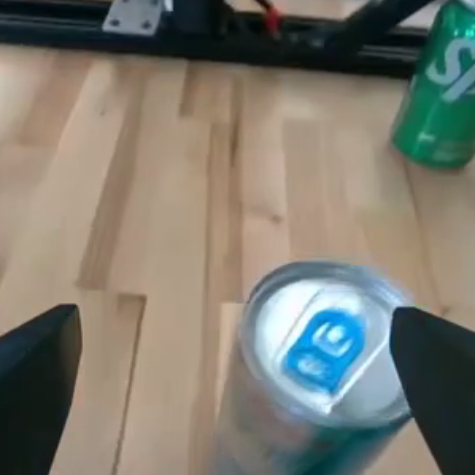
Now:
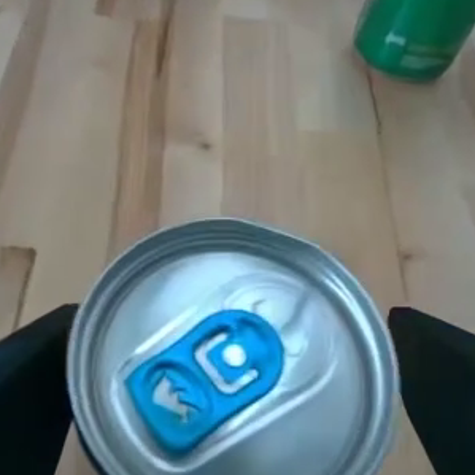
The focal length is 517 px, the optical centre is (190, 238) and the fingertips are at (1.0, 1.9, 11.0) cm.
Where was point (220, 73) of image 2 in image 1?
[282, 163]
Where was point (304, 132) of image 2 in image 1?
[354, 210]
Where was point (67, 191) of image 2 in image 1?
[168, 252]
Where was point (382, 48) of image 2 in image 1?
[415, 144]
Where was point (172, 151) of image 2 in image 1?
[248, 224]
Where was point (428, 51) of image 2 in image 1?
[454, 147]
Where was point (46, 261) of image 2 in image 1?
[155, 305]
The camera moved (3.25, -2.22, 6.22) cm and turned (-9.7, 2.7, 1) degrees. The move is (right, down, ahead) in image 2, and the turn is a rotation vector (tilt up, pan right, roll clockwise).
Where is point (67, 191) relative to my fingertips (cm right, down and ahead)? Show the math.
In image 1: (168, 252)
Lens distortion: small
Without the rotation = (168, 252) rotated by (9.7, -2.7, -1) degrees = (143, 164)
Parallax in x = 143 - 67 = 76 px
Pixels from centre = 143 - 190 = -47 px
Depth = (focal length * move right - pixels from centre * move ahead) / parallax = (517 * 3.25 - (-47) * 6.22) / 76 = (1680.25 - (-292.34)) / 76 = 1972.59 / 76 = 26.0 cm
Right of the camera = (x - centre x) * depth / focal length = (67 - 190) * 26.0 / 517 = -6.2 cm
Down from the camera = (y - centre y) * depth / focal length = (191 - 238) * 26.0 / 517 = -2.4 cm
From the fingertips = (right, down, depth) - fingertips = (-6.2, -2.4, 26.0) - (1.0, 1.9, 11.0) = (-7.2, -4.3, 15.0) cm
If I closed now, would that point be between the fingertips? no
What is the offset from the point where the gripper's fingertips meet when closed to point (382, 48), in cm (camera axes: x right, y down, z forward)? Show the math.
In image 1: (415, 144)
Lens distortion: small, but the point shifts too little to triangulate reliably
Depth ≈ 31.5 cm
Right of the camera ≈ 11.8 cm
Down from the camera ≈ -11.7 cm
From the fingertips = (right, down, depth) - fingertips = (11.8, -11.7, 31.5) - (1.0, 1.9, 11.0) = (10.8, -13.6, 20.5) cm
If I closed now, would that point be between the fingertips? no
